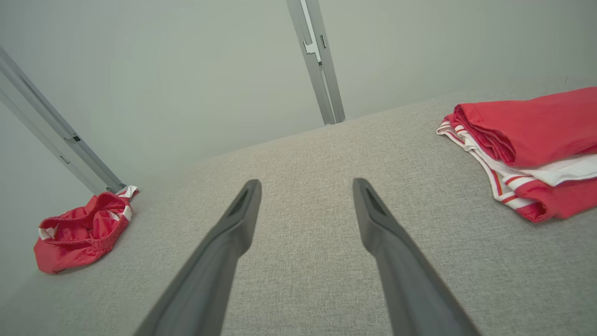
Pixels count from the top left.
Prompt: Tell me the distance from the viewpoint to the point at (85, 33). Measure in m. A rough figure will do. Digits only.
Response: 0.69

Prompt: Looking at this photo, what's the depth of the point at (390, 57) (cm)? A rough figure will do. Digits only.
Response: 65

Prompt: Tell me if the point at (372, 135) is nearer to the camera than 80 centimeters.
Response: Yes.

